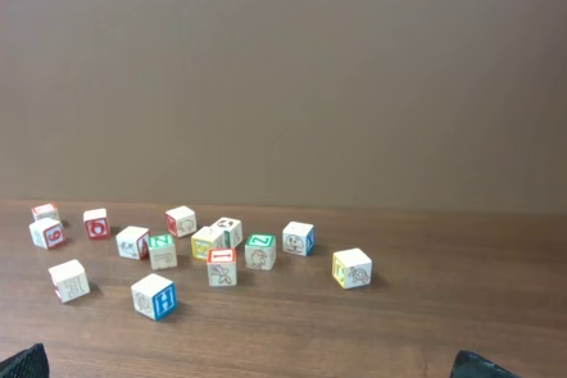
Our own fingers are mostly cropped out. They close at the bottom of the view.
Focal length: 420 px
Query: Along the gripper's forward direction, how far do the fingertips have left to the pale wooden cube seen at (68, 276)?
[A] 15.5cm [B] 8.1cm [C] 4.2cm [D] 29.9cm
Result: D
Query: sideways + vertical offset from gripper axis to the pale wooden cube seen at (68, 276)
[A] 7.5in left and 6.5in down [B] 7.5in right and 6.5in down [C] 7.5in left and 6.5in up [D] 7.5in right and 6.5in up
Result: A
